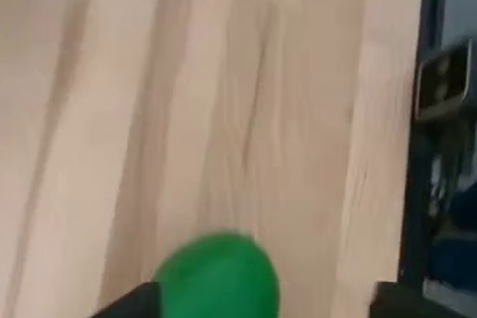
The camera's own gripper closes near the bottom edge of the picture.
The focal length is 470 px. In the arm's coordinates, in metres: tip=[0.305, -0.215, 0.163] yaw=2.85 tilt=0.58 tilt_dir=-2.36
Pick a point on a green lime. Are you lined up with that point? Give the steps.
Green lime: pixel (217, 278)
Going straight down, the gripper lands at: (173, 299)
Offset right in the image ≈ 0.020 m
Offset up in the image ≈ 0.010 m
Image right, in the arm's axes = (cos(yaw), sin(yaw)) = (cos(2.85), sin(2.85)) = (-0.958, 0.287)
Image up, in the arm's axes = (-sin(yaw), cos(yaw)) = (-0.287, -0.958)
Move = offset right · image right + offset up · image up = 0.020 · (-0.958, 0.287) + 0.010 · (-0.287, -0.958) = (-0.022, -0.004) m
Goal = tip + move = (0.305, -0.215) + (-0.022, -0.004) = (0.283, -0.219) m
Length of the move = √((-0.022)² + (-0.004)²) = 0.022 m
Lined up (within 0.02 m)? 0.022 ≥ 0.02, so no
